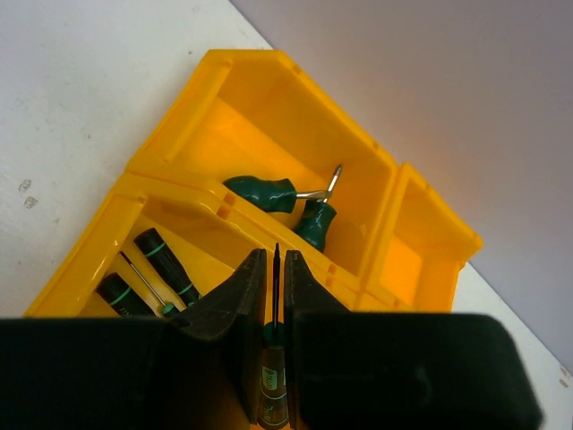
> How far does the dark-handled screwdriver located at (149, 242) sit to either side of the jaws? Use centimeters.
Left by 8.5 cm.
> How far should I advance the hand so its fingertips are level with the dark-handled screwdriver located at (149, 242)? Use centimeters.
About 5.1 cm.
